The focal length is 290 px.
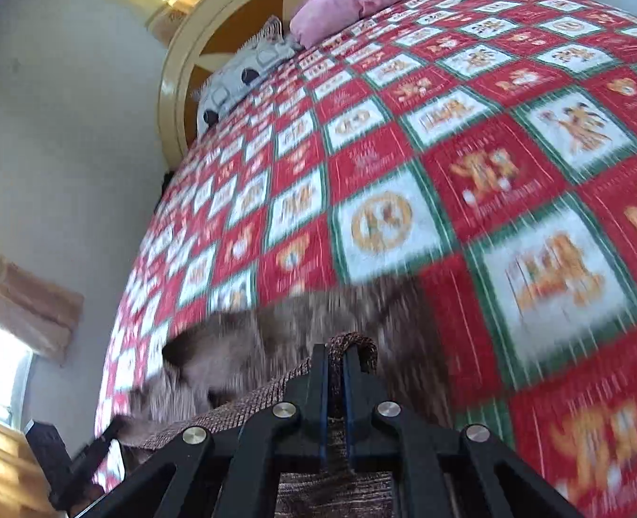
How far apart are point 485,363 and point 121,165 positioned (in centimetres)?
224.2

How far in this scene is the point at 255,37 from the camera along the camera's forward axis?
1.05 meters

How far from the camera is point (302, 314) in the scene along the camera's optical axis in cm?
21.0

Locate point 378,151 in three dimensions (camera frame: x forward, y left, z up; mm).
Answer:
(273, -59, 109)

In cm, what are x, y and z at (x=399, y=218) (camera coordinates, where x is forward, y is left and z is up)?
(21.0, -6.0, 3.0)

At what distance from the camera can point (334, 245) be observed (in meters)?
0.24

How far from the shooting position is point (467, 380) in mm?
127

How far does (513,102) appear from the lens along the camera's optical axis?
0.626ft

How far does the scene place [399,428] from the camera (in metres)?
0.06

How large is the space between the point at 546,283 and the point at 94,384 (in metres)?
1.77

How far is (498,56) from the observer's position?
0.771 feet

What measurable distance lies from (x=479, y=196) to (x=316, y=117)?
324 mm

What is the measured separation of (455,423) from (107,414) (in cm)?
73.2

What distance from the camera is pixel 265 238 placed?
12.86 inches

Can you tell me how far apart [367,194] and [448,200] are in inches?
2.94

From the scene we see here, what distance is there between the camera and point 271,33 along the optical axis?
38.89 inches

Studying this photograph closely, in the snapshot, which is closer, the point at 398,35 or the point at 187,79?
the point at 398,35

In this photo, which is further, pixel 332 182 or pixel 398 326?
pixel 332 182

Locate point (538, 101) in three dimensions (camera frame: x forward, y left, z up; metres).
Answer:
(0.173, -0.192, 0.145)

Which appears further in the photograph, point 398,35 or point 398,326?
point 398,35

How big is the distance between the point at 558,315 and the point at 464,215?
9.3 centimetres

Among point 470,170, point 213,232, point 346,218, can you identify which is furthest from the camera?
point 213,232

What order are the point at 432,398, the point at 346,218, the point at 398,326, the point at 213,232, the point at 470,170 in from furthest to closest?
the point at 213,232 → the point at 346,218 → the point at 470,170 → the point at 398,326 → the point at 432,398
